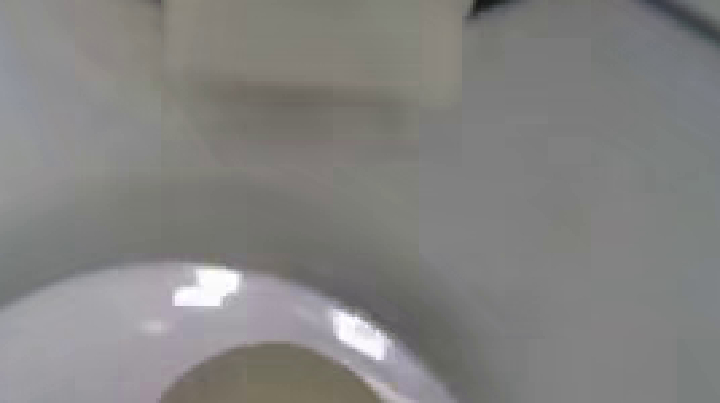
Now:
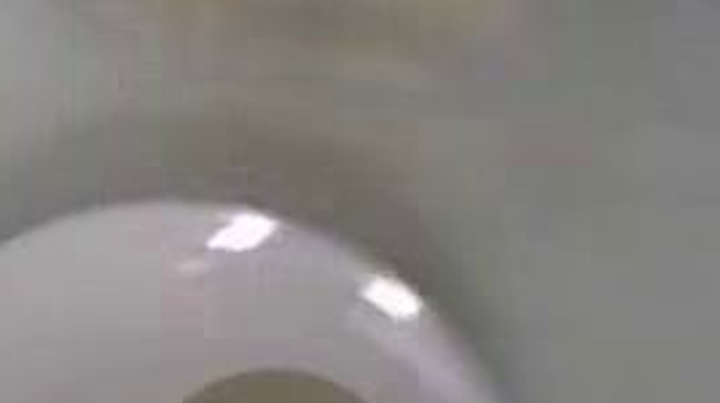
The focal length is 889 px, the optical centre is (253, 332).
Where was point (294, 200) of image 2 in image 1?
[268, 257]
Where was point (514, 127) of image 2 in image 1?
[490, 179]
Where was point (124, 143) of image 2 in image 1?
[113, 210]
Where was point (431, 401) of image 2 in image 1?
out of view
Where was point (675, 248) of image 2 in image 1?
[656, 289]
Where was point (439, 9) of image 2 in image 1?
[374, 82]
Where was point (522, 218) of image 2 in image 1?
[502, 266]
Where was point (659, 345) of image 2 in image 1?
[645, 384]
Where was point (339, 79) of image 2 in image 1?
[318, 141]
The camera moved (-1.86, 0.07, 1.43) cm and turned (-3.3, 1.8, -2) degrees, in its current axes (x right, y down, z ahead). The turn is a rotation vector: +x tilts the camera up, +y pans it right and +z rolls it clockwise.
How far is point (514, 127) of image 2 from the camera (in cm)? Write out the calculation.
Match in image 1: (490, 179)
Lens distortion: small
With the camera's turn undone = (490, 179) rotated by (3.3, -1.8, 2) degrees = (469, 135)
Parallax in x = 469 − 514 = -45 px
Pixels from centre = 469 − 253 = 216 px
Depth = (focal length × move right − pixels from centre × move ahead) / parallax = (889 × (-1.86) − 216 × 1.43) / (-45) = (-1653.54 − 308.88) / (-45) = -1962.42 / (-45) = 43.6 cm
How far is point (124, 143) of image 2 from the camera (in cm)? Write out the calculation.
Match in image 1: (113, 210)
Lens distortion: small
With the camera's turn undone = (113, 210) rotated by (3.3, -1.8, 2) degrees = (88, 151)
Parallax in x = 88 − 124 = -36 px
Pixels from centre = 88 − 253 = -165 px
Depth = (focal length × move right − pixels from centre × move ahead) / parallax = (889 × (-1.86) − (-165) × 1.43) / (-36) = (-1653.54 − (-235.95)) / (-36) = -1417.59 / (-36) = 39.4 cm
